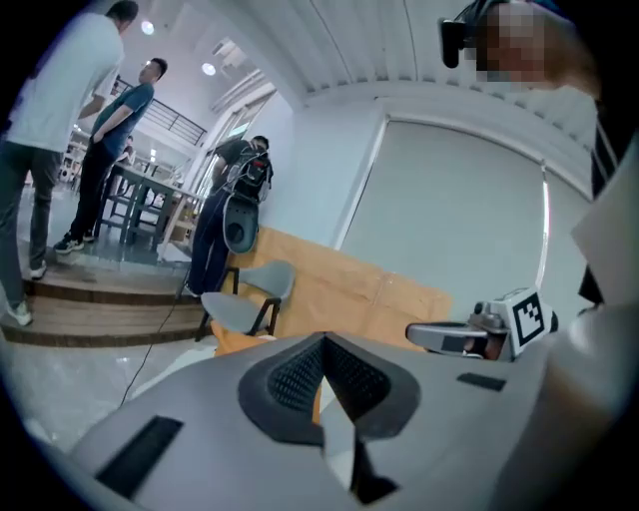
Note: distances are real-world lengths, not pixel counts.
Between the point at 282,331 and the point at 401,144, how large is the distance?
76.82 inches

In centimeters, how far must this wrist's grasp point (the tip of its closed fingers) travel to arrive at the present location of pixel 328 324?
92.7

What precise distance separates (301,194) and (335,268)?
74.5cm

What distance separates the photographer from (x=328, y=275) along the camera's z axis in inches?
39.39

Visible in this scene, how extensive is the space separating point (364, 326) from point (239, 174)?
1.43 meters

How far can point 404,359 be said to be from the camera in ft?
0.21

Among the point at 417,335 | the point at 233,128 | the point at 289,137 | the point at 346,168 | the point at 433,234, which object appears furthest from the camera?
the point at 233,128

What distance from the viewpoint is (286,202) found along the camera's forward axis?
1.33 m

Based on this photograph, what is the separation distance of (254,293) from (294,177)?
44.77 inches

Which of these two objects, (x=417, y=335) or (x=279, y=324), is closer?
(x=417, y=335)

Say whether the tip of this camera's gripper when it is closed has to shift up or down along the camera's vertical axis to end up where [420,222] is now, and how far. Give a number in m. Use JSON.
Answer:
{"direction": "up", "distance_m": 0.303}

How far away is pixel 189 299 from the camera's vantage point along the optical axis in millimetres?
1083

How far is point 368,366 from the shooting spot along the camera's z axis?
0.207 feet

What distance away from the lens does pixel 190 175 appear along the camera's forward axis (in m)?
3.66

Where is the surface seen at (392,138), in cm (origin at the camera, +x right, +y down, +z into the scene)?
(70.3, -114.5, 116.8)

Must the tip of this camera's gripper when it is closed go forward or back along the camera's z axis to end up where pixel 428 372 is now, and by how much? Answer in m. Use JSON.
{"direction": "back", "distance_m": 0.057}

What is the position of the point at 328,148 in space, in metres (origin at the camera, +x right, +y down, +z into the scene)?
(0.078, -1.009, 1.242)

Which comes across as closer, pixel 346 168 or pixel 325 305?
pixel 325 305

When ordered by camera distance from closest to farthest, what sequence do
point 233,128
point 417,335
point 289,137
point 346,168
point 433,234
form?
1. point 417,335
2. point 433,234
3. point 346,168
4. point 289,137
5. point 233,128

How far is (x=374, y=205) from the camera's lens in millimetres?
1162

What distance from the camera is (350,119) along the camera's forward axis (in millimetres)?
1207

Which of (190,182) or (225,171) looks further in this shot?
(190,182)

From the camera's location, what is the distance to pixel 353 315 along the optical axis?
889 millimetres

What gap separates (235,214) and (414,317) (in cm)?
147.9

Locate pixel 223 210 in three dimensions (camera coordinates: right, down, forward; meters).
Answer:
(-0.787, -0.367, 1.068)

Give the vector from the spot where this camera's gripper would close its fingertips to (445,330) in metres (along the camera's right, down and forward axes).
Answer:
(0.151, 0.043, 0.037)

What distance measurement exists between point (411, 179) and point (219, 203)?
158.2cm
